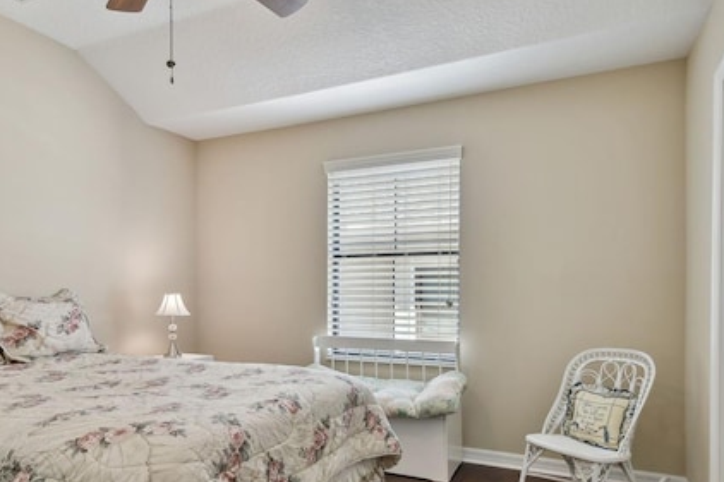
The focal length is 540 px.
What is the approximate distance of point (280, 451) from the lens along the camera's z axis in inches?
72.7

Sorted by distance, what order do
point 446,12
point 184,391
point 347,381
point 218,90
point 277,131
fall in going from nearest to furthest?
1. point 184,391
2. point 347,381
3. point 446,12
4. point 218,90
5. point 277,131

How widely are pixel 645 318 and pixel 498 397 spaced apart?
1.03 m

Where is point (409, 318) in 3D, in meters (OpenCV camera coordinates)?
(0.34, 0.58, 4.10)

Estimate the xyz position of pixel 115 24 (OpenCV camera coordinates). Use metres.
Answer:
(-1.57, -1.37, 3.38)

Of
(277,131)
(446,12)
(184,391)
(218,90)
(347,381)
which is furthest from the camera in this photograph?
(277,131)

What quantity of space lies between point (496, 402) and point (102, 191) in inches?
126

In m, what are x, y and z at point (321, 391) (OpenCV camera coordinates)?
(-0.18, 0.65, 2.28)

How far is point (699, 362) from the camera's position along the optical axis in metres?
3.03

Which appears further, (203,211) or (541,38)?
(203,211)

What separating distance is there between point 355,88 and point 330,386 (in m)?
2.22

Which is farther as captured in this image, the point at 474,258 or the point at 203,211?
the point at 203,211

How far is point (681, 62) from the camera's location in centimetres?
356

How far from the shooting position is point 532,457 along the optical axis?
3.15m

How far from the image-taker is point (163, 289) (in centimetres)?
443

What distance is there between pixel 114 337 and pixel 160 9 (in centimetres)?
230

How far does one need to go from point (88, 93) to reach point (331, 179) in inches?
75.3

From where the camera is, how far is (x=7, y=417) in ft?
5.39

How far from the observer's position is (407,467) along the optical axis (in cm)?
343

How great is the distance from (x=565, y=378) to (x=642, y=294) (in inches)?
27.4

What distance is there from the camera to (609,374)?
138 inches

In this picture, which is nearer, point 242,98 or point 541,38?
point 541,38

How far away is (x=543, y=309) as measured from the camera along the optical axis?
12.3ft
